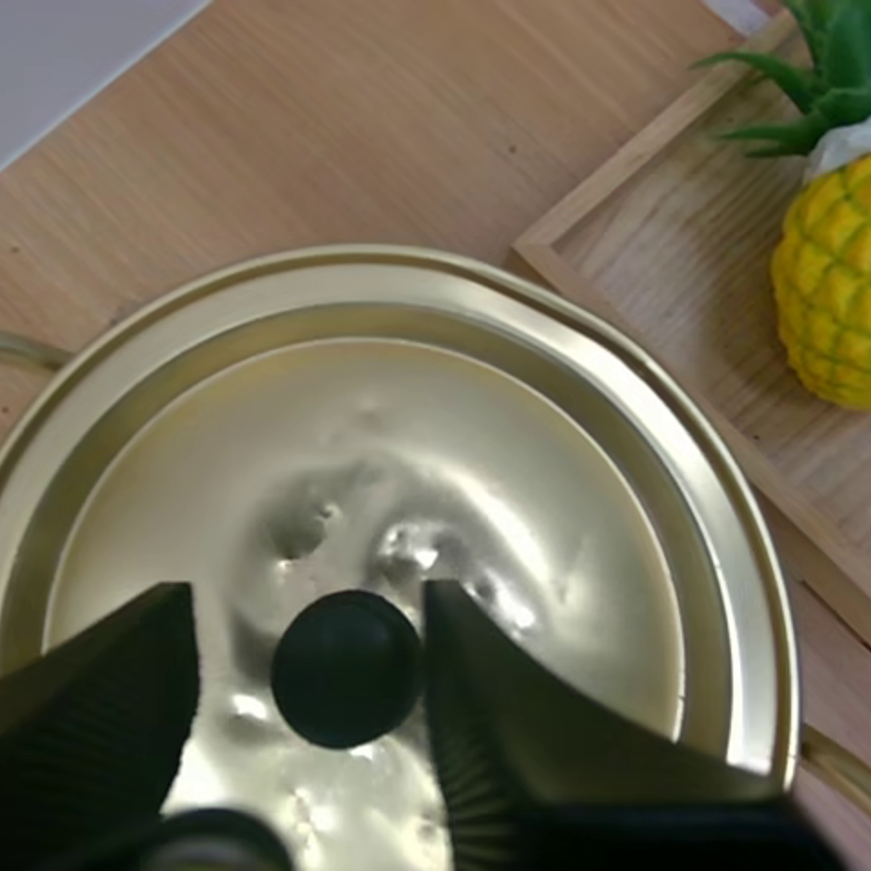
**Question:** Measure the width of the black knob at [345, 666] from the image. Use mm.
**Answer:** 27 millimeters.

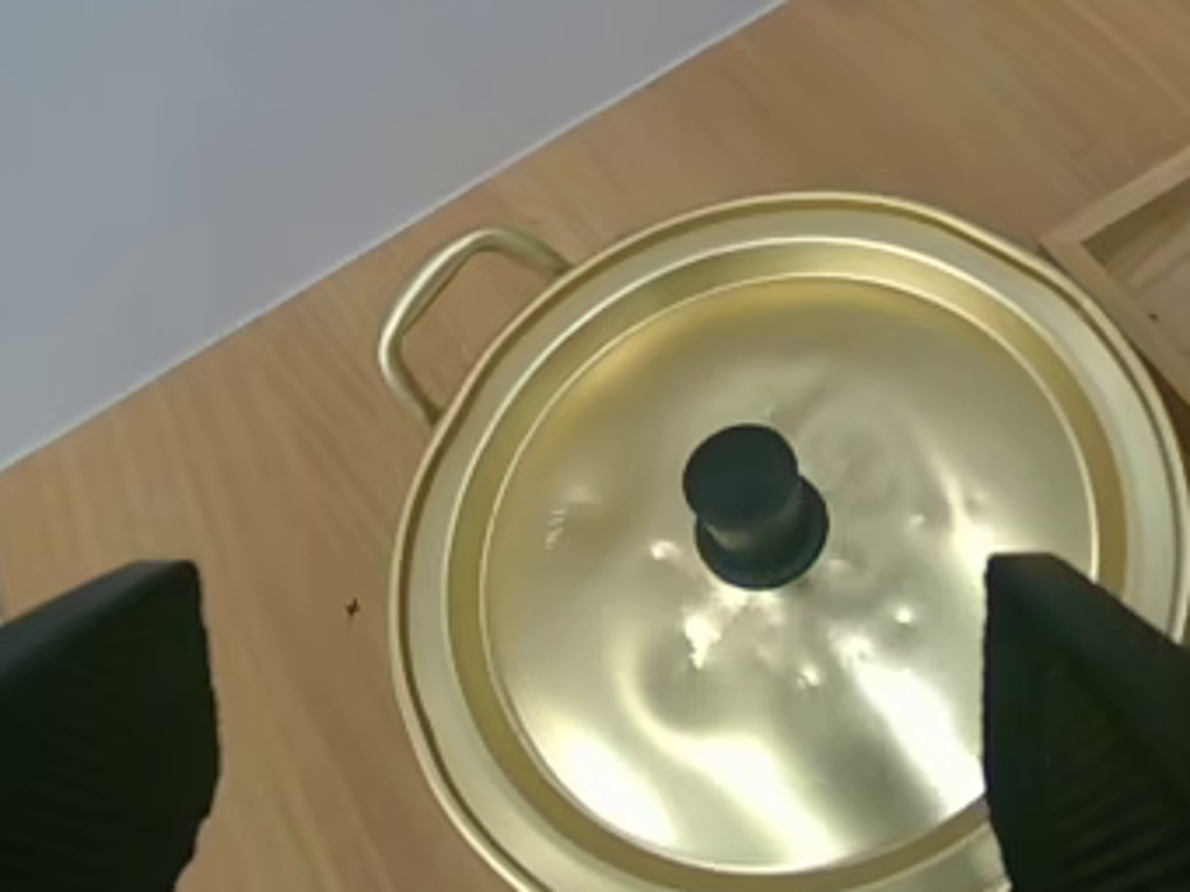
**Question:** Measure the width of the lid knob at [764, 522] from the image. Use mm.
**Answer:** 24 millimeters.

